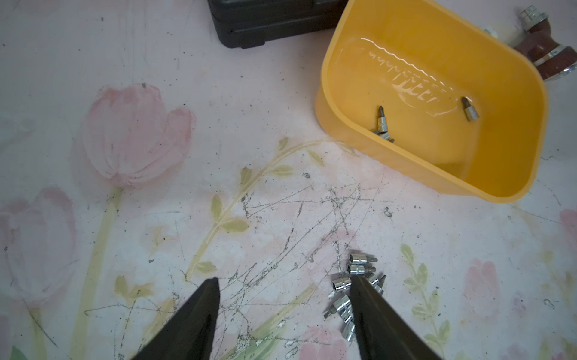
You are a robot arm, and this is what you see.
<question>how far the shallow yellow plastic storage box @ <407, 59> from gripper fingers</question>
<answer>About 0.309m</answer>
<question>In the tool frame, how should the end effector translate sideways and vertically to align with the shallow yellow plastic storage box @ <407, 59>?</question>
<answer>0.164m right; 0.096m up</answer>
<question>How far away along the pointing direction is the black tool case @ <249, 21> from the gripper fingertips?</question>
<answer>About 0.191m</answer>
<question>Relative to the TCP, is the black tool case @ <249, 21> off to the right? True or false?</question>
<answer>False</answer>
